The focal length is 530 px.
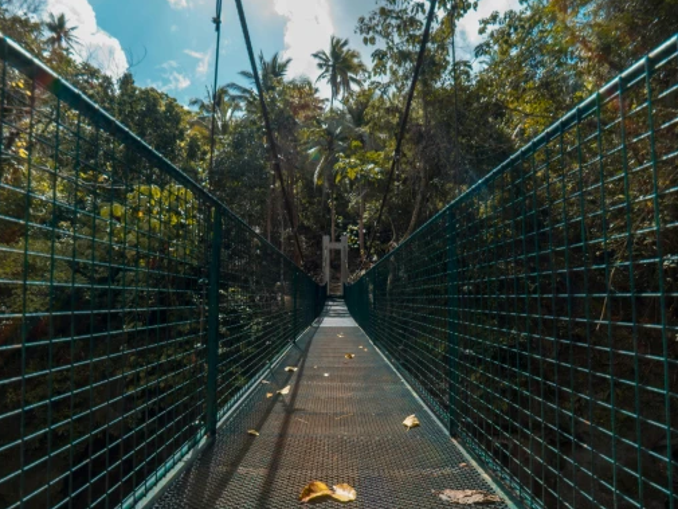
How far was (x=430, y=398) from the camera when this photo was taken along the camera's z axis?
3061 mm

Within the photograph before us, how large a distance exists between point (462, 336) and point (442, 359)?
0.42 metres

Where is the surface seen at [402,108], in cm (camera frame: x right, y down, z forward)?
(138, -321, 1187)

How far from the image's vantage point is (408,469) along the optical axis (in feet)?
6.53

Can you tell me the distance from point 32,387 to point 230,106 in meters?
19.3

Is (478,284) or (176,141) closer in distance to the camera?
(478,284)

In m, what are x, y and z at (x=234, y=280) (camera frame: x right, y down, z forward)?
(-0.63, 0.15, 3.17)

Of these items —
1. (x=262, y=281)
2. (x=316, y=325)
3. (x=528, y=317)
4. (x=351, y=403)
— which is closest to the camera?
(x=528, y=317)

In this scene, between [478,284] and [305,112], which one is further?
[305,112]

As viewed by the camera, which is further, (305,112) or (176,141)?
(305,112)

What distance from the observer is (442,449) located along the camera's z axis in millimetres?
2208

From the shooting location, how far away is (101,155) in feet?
4.98

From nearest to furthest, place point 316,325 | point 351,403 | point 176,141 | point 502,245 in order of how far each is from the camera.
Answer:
point 502,245 < point 351,403 < point 316,325 < point 176,141

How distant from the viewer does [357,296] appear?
10.4 meters

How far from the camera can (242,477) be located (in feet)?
6.22

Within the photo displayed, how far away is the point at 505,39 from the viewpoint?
794 centimetres

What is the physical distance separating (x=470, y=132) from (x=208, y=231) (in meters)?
8.20

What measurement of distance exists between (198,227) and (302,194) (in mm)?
28039

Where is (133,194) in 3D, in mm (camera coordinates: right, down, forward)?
(-721, -211, 1874)

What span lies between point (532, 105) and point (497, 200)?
19.1 feet

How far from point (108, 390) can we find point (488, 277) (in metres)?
1.43

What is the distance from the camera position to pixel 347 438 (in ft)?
7.80

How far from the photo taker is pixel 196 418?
2224 mm
